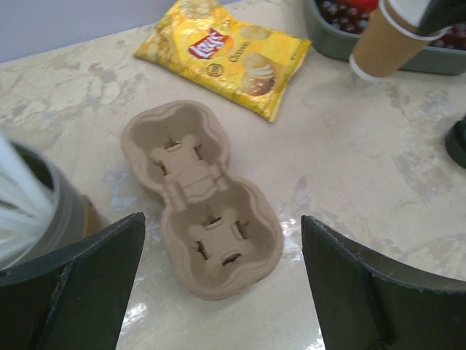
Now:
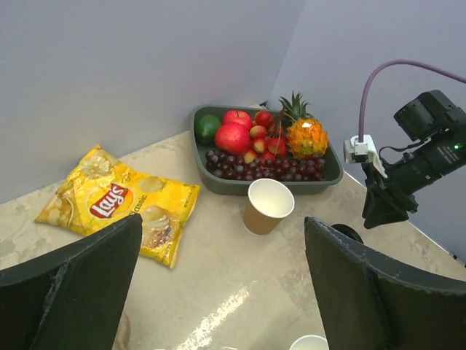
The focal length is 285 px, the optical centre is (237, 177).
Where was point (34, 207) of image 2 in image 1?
[133, 43]
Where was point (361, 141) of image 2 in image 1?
out of view
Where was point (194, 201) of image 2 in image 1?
[302, 56]
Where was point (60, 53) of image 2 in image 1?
out of view
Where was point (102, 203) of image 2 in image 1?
[200, 46]
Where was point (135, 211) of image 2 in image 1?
[236, 57]
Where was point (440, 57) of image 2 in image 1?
out of view
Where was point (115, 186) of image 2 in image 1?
[214, 32]
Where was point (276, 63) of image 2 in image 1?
out of view
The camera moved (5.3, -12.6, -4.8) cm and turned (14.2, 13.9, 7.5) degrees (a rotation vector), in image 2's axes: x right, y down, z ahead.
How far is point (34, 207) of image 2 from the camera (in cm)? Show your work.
In image 1: (133, 43)
Lens distortion: small
Without the rotation = (133, 43) rotated by (-14.2, -13.9, -7.5) degrees = (44, 130)
Disparity in y = 130 - 207 = -77 px
Pixels from centre = 130 - 177 = -47 px
Depth = (focal length · move down - pixels from centre · move ahead) / disparity = (285 · (-12.6) - (-47) · (-4.8)) / (-77) = (-3591 - 225.6) / (-77) = -3816.6 / (-77) = 49.6 cm
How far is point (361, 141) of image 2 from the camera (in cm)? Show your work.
In image 1: out of view, so can't triangulate
Depth by eye ≈ 44.6 cm
